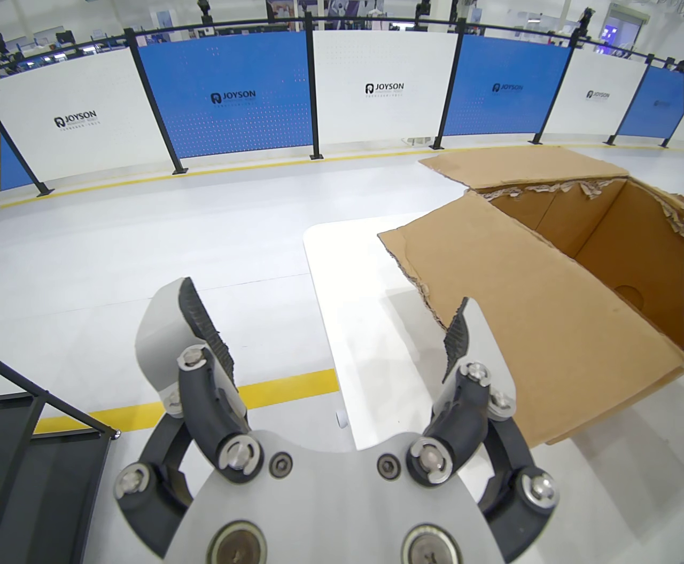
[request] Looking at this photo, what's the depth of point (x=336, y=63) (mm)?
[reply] 2231mm
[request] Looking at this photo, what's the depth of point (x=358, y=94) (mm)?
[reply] 2435mm
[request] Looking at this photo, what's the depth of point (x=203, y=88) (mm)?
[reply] 2150mm
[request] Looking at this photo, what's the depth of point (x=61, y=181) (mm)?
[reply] 2349mm
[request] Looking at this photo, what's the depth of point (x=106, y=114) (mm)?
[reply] 2090mm
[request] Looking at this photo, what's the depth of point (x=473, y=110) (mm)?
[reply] 2725mm
